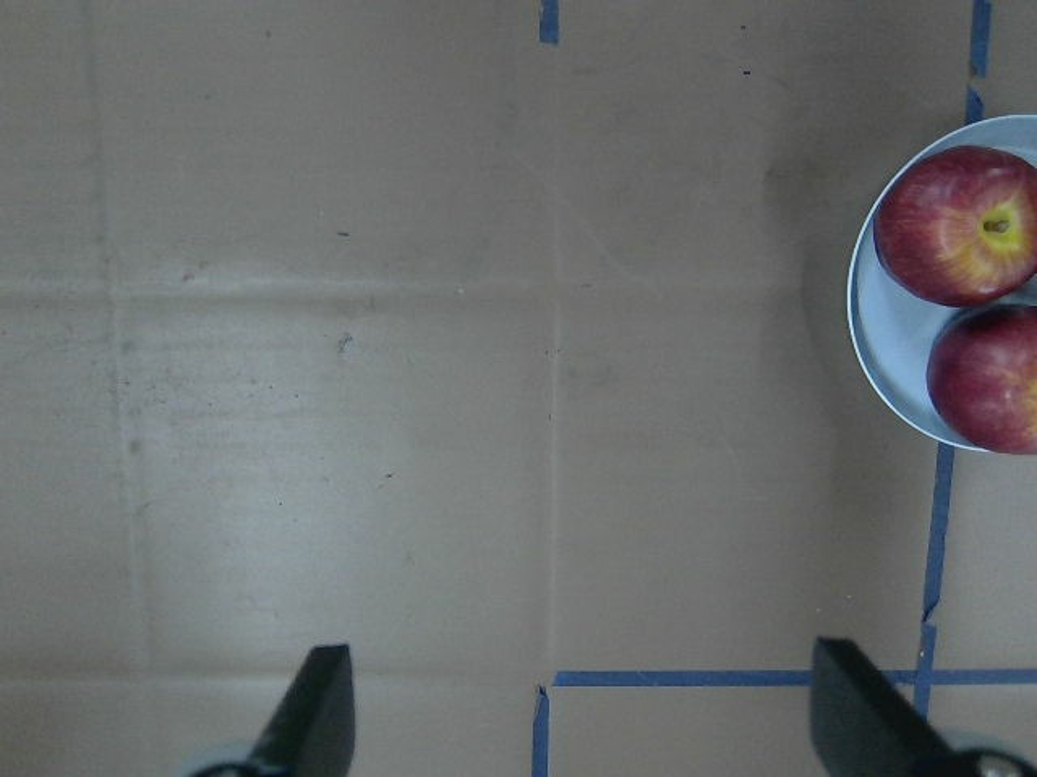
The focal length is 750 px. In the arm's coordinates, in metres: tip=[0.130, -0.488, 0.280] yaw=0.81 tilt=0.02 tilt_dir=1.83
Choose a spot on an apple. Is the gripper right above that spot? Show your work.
Apple: at (956, 222)
Where the gripper would land: (541, 448)
Gap right in the picture ≈ 0.197 m
Gap up in the picture ≈ 0.116 m
Picture right, in the arm's axes = (cos(yaw), sin(yaw)) = (cos(0.81), sin(0.81)) = (0.689, 0.724)
Picture up, in the arm's axes = (-sin(yaw), cos(yaw)) = (-0.724, 0.689)
Move = gap right * picture right + gap up * picture up = 0.197 * (0.689, 0.724) + 0.116 * (-0.724, 0.689) = (0.052, 0.223) m
New position = tip + move = (0.130, -0.488) + (0.052, 0.223) = (0.182, -0.265) m
Length of the move = sqrt(0.052^2 + 0.223^2) = 0.229 m
Lined up (within 0.02 m)? 0.229 >= 0.02, so no
